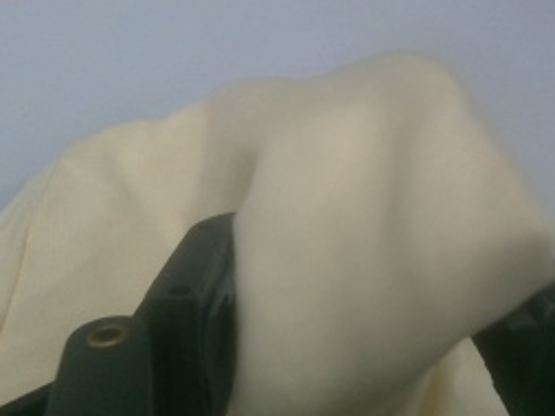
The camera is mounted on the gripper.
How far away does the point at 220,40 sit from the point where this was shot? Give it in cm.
29.0 cm.
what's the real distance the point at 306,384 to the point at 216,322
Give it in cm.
2.0 cm.
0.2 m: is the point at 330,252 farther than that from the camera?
No.
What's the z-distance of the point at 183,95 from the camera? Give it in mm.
260 mm.
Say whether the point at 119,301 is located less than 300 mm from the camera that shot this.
Yes.
